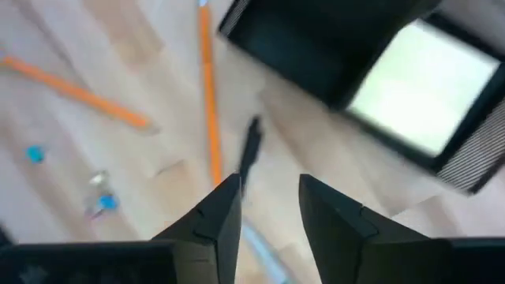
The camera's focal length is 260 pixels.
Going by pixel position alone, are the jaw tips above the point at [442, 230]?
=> Yes
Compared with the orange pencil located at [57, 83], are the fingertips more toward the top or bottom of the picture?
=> Bottom
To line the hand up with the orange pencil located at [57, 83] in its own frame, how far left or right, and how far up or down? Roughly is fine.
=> Left 20 cm; up 2 cm
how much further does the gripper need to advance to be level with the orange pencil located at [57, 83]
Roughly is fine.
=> ~16 cm
